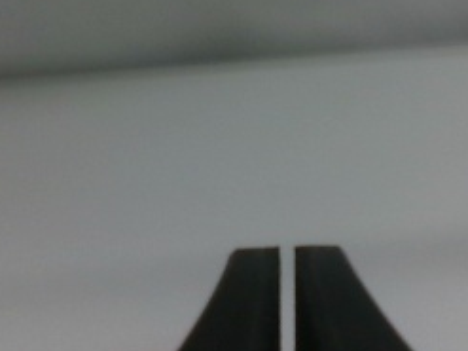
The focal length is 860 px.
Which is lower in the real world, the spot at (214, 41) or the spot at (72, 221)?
The spot at (72, 221).
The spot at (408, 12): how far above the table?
4 cm.
